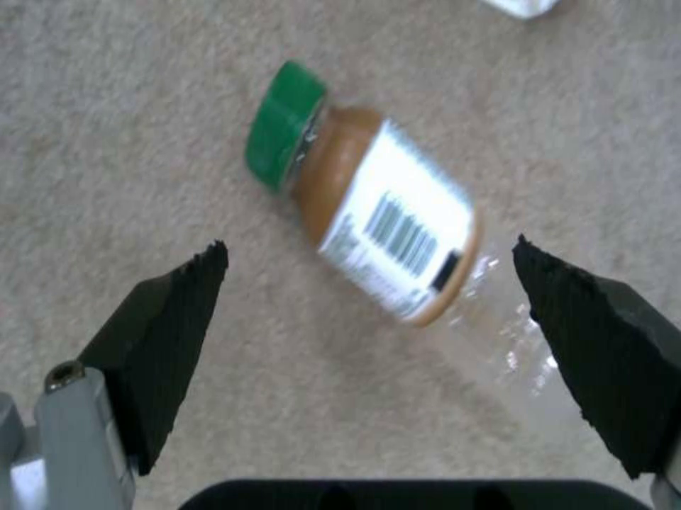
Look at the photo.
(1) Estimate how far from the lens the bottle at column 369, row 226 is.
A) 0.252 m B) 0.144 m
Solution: B
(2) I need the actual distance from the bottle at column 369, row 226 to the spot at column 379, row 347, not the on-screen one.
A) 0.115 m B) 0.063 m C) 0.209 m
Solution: B
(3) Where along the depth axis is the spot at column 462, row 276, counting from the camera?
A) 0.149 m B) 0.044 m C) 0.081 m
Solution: A
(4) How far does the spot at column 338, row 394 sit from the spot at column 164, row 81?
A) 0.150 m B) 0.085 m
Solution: A
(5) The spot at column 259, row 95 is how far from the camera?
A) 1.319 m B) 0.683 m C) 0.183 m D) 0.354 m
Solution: C
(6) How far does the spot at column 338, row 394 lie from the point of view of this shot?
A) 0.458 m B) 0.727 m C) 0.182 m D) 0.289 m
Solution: C
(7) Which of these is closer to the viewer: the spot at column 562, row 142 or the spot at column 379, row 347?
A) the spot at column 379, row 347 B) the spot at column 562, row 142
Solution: A
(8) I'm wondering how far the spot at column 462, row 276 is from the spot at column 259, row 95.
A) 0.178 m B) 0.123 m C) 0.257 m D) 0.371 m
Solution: B
